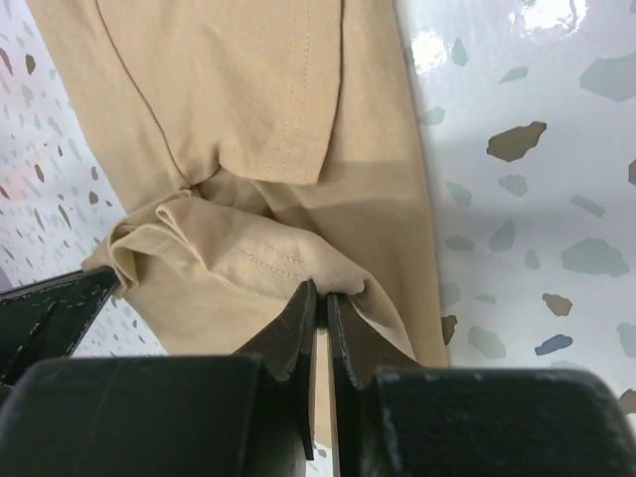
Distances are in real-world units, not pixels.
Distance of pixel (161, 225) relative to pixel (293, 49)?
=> ~0.106 meters
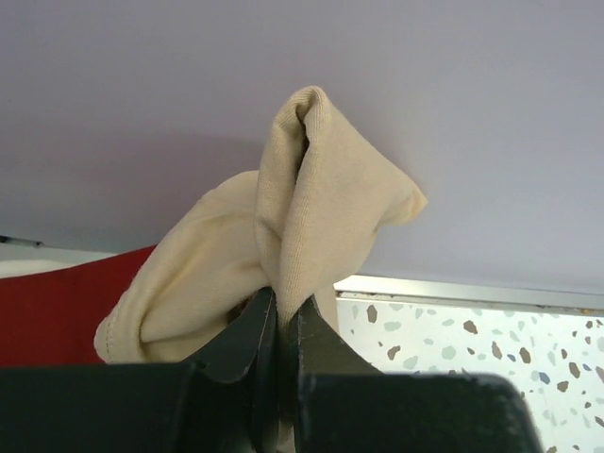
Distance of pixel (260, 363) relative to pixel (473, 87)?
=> ~0.159 meters
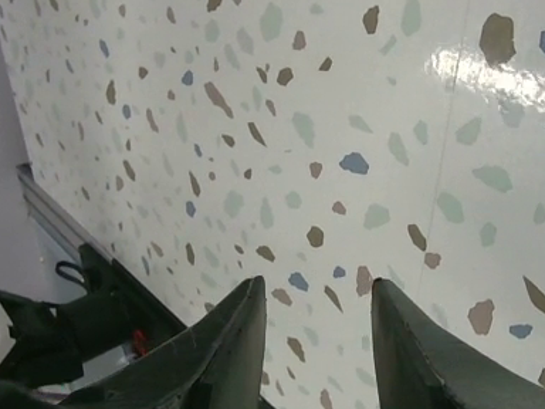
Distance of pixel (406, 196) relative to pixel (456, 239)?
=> ~0.031 meters
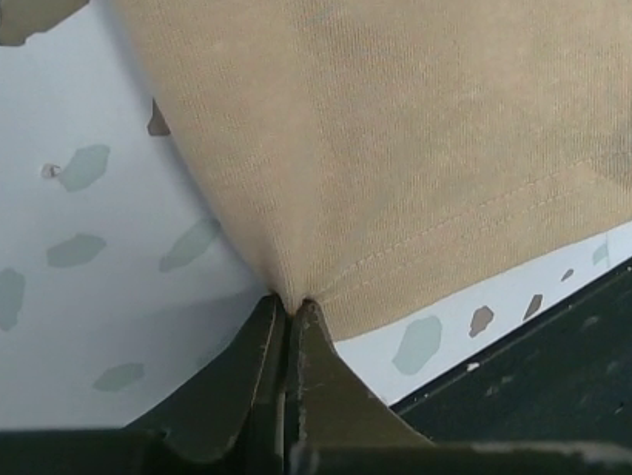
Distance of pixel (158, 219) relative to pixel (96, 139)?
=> ~0.022 meters
